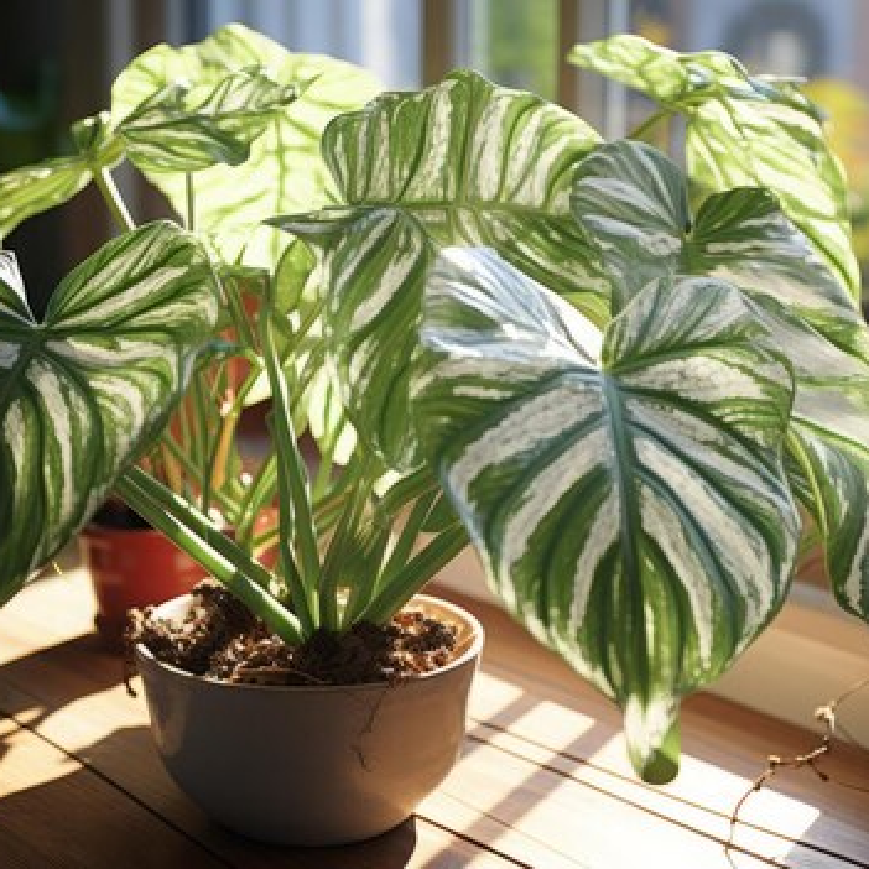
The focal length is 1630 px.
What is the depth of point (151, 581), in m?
1.61
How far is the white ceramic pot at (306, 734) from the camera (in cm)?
110.7
